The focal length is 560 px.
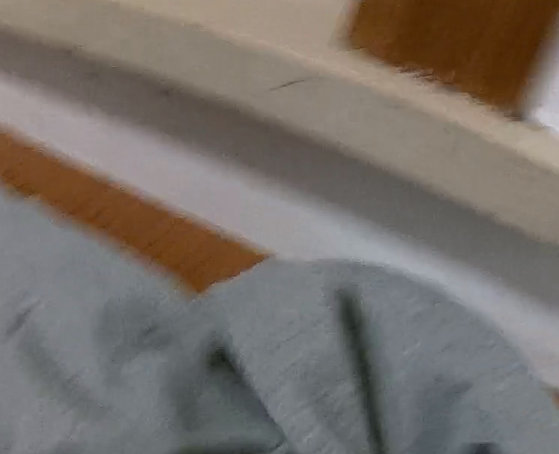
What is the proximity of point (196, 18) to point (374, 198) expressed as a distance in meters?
0.103

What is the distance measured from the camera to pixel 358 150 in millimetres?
193

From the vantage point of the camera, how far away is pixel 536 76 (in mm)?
178

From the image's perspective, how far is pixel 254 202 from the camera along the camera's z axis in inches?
10.42

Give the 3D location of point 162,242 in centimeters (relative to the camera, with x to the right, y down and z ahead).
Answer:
(-5.6, 0.6, 26.6)

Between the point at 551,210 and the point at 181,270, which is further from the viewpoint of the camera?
the point at 181,270

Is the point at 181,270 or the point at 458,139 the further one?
the point at 181,270

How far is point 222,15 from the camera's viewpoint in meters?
0.207

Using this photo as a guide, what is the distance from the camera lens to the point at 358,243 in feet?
0.809

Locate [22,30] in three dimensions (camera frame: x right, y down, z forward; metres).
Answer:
(-0.122, -0.094, 0.233)

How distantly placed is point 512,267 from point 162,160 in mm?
172

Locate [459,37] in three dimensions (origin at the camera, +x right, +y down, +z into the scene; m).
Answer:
(0.058, -0.067, 0.179)

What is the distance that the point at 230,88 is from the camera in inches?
7.99

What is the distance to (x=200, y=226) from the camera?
28.0 centimetres

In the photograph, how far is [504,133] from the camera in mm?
176

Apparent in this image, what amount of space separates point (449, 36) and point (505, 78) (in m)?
0.024

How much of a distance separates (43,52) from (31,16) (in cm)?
5.7

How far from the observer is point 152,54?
8.27 inches

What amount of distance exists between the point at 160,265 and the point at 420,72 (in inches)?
5.51

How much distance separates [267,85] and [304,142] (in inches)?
1.81
